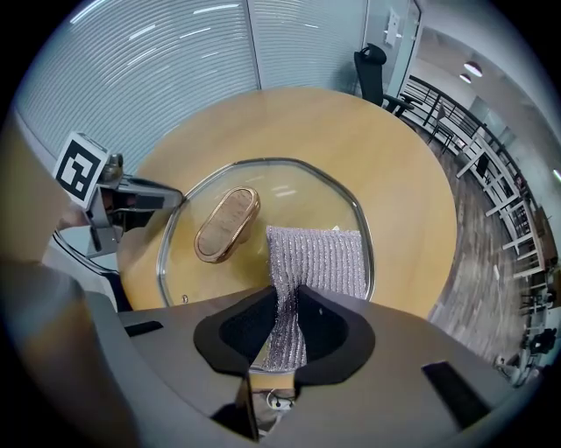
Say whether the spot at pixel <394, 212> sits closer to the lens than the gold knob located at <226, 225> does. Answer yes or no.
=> no
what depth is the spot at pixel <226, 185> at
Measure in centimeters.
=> 21.6 cm
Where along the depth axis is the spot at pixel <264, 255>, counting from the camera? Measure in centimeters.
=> 16.2 cm
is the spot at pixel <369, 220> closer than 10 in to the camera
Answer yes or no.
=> yes
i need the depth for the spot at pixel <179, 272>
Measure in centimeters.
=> 15.9 cm
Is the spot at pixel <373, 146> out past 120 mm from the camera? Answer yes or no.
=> yes
